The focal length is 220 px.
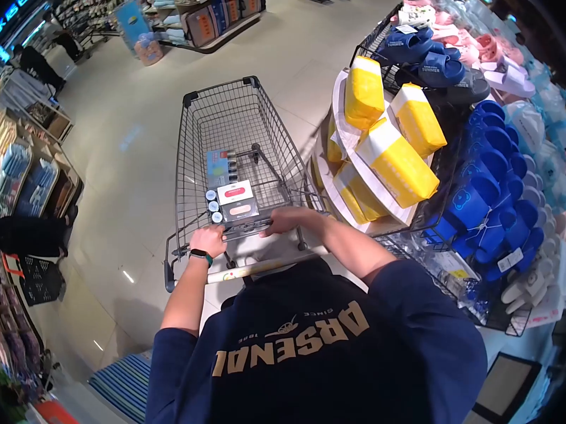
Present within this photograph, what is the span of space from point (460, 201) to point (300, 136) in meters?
1.380

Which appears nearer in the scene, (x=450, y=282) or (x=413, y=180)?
(x=413, y=180)

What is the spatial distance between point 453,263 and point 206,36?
8.252ft

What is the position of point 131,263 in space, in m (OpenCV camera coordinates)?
(-1.121, 0.386, 1.303)

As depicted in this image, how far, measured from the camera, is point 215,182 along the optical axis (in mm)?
1028

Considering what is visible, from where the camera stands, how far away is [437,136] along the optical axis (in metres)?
0.447

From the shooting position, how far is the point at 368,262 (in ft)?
1.280

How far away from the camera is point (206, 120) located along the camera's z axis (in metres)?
1.021

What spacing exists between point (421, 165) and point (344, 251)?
28.0cm

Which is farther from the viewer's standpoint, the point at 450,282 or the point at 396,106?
the point at 450,282

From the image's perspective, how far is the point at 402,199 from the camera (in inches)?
19.02

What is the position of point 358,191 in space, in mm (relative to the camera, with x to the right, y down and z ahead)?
(243, -65, 667)

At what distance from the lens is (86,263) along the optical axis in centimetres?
121.7

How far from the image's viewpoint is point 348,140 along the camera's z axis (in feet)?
1.784

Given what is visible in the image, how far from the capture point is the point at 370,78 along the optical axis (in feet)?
1.593

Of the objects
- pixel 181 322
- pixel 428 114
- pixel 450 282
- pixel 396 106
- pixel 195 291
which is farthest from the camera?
pixel 450 282

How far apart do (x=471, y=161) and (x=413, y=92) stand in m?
0.262

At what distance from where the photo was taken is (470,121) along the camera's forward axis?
0.404m

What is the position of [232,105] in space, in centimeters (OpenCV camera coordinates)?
(-25.2, -54.1, 98.8)

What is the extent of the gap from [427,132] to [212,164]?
0.935 meters

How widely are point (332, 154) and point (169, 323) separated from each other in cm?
76.6

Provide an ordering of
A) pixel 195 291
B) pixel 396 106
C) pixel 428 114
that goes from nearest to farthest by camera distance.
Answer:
pixel 195 291 < pixel 428 114 < pixel 396 106

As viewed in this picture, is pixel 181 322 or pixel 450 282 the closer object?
pixel 181 322
